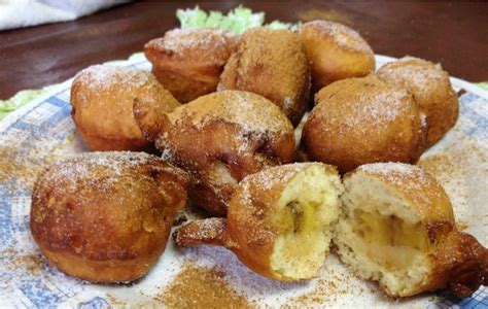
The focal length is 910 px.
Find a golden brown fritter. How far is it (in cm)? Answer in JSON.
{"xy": [276, 220], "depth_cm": 33.1}
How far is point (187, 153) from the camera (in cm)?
36.3
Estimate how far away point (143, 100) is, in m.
0.38
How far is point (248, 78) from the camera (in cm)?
39.5
